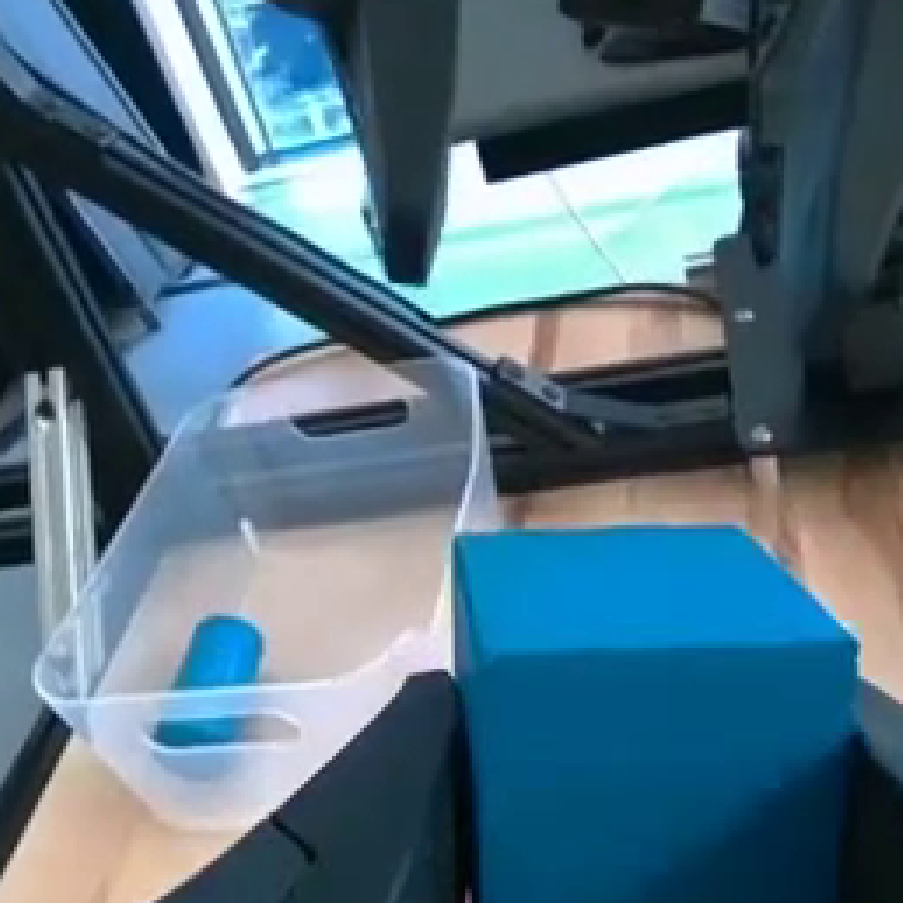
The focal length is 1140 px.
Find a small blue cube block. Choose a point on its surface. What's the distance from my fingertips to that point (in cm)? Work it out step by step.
Where the fingertips would meet: at (634, 718), depth ≈ 10.9 cm
Small blue cube block: at (652, 659), depth ≈ 8.4 cm
Ahead = object depth - fingertip depth = 8.4 - 10.9 = -2.5 cm
Right of the fingertips ≈ -0.1 cm
Down from the fingertips ≈ -0.9 cm
Straight-line distance = √(ahead² + right² + down²) = √((-2.5)² + (-0.1)² + (-0.9)²) = 2.7 cm
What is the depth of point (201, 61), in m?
2.869
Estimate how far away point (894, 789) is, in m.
0.080
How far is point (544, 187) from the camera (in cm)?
84.0
